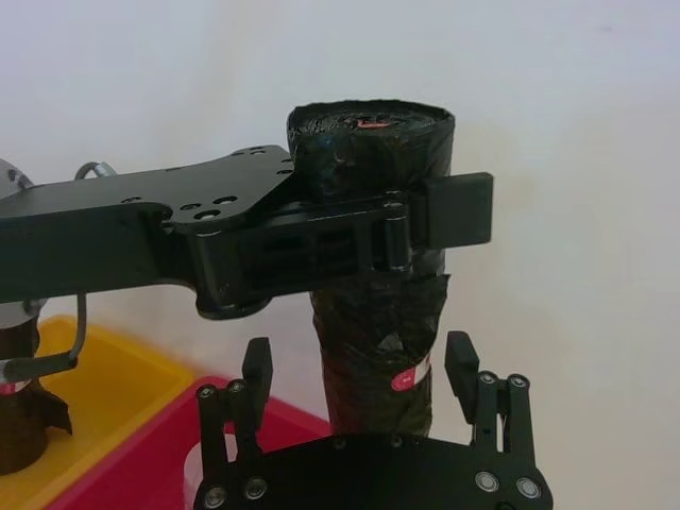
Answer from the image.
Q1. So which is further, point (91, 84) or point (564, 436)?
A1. point (91, 84)

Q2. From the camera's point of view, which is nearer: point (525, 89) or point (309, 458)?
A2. point (309, 458)

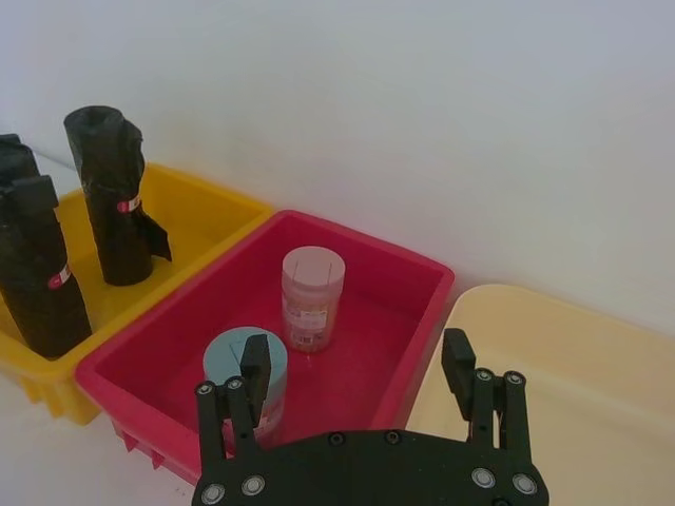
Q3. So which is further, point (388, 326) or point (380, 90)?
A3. point (388, 326)

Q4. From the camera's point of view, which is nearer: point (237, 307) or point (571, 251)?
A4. point (571, 251)

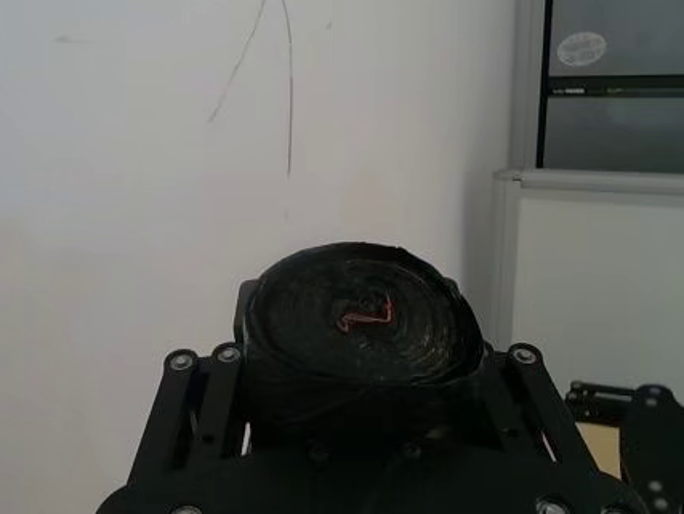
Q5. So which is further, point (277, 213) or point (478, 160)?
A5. point (478, 160)

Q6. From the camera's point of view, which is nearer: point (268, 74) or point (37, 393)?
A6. point (37, 393)

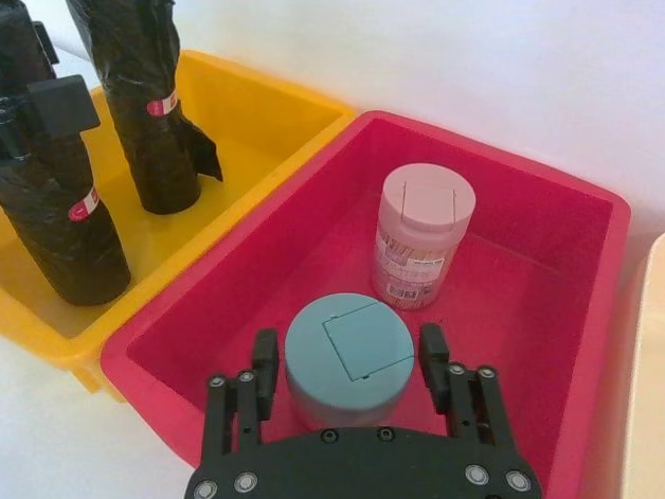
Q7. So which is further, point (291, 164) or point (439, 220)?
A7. point (291, 164)

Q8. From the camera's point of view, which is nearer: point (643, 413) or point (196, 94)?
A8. point (643, 413)

